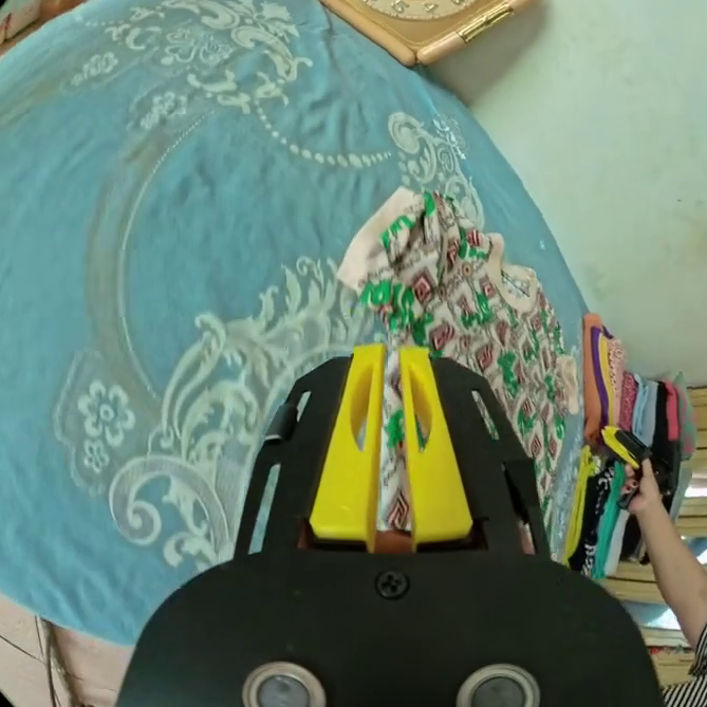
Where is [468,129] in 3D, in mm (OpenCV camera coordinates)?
(275, -577, 596)

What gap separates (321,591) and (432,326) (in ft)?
1.284

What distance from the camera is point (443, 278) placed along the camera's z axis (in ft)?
1.421

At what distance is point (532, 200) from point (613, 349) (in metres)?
0.643

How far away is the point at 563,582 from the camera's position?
38 millimetres

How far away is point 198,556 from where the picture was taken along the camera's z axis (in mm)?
201

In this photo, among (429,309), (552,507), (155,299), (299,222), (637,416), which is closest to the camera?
(155,299)

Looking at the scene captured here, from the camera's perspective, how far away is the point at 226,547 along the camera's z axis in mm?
216

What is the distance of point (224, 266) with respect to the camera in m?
0.256

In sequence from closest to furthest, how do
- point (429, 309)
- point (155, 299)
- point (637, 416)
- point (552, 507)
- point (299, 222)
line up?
1. point (155, 299)
2. point (299, 222)
3. point (429, 309)
4. point (552, 507)
5. point (637, 416)

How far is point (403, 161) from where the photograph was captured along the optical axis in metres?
0.426

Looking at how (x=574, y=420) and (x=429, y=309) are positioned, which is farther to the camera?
(x=574, y=420)

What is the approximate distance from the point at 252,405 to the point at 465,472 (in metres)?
0.221

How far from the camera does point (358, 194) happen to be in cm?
35.9

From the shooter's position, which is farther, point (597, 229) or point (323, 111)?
point (597, 229)

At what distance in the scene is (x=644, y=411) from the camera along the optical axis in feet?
3.216

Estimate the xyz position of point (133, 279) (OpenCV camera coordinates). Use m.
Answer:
(-0.184, -0.061, 0.208)

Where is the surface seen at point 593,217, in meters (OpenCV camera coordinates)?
(0.791, -0.473, 0.728)

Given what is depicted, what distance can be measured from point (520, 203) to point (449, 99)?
0.354 m

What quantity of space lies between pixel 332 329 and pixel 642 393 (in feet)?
5.320

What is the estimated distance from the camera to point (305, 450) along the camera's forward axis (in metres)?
0.080

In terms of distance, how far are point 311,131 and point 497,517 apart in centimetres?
43.3

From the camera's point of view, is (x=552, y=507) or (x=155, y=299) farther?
(x=552, y=507)
